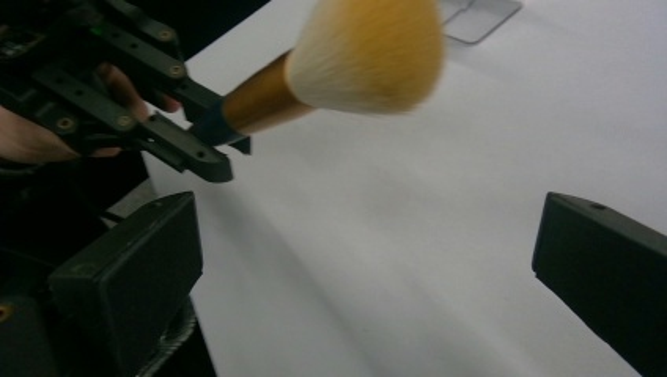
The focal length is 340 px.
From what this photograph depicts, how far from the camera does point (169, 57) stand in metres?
0.16

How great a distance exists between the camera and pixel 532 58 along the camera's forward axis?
0.24 m

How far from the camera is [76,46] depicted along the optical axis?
16.2cm

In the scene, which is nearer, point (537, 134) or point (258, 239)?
point (537, 134)

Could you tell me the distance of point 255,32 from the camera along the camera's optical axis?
1.399ft

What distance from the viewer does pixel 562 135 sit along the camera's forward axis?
0.20 m

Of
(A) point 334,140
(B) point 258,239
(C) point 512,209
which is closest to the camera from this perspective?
(C) point 512,209

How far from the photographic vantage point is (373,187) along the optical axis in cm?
23.4

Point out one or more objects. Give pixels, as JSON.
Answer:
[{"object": "bristles", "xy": [365, 52]}]

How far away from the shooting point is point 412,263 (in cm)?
19.6

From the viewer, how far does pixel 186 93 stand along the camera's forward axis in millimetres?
164

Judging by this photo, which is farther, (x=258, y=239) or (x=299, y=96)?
(x=258, y=239)

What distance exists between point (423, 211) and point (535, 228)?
6.0 cm

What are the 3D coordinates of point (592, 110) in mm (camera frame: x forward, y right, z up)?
(206, 158, 47)

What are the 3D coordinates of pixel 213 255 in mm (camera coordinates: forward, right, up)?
(254, -89, -50)

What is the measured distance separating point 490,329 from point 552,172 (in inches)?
3.82

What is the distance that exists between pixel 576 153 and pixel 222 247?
0.24 metres

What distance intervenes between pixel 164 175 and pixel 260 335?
0.20 metres
